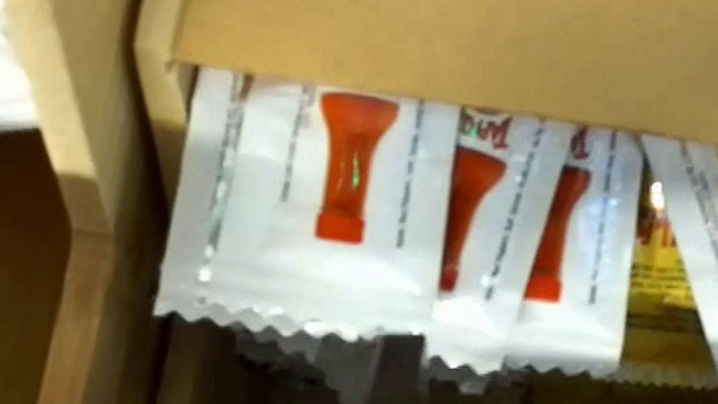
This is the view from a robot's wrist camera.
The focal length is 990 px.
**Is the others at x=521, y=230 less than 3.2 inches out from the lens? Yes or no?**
no

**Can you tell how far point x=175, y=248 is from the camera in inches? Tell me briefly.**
Depth: 7.6 inches.

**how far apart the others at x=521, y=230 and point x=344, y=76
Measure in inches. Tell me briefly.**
Just about 1.8 inches.

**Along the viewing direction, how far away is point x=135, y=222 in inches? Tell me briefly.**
8.1 inches.

